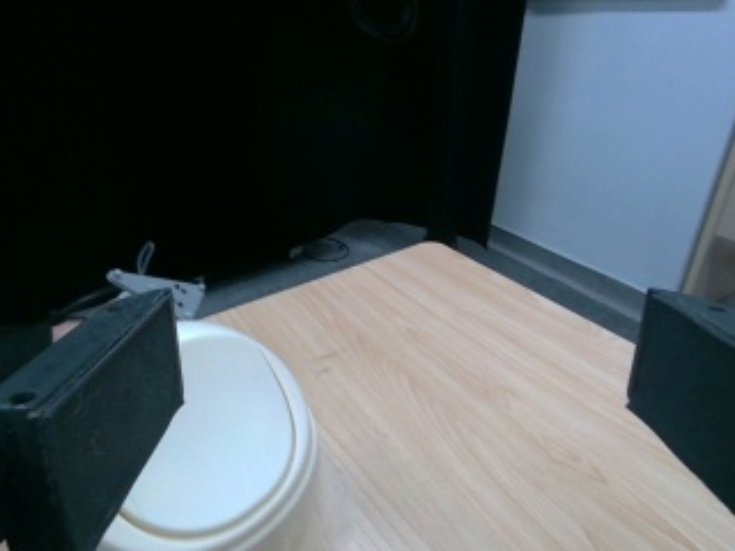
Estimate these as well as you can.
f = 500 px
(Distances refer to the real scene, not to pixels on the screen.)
**Question:** How far is pixel x=205, y=340 to pixel x=14, y=173? A rough figure will do. Tell me briefly.
**Answer:** I get 111 centimeters.

**Question:** distance camera the white lid near x=223, y=448
A rough figure will do. Tell me briefly.
**Answer:** Around 23 centimeters.

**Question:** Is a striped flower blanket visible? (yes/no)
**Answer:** no

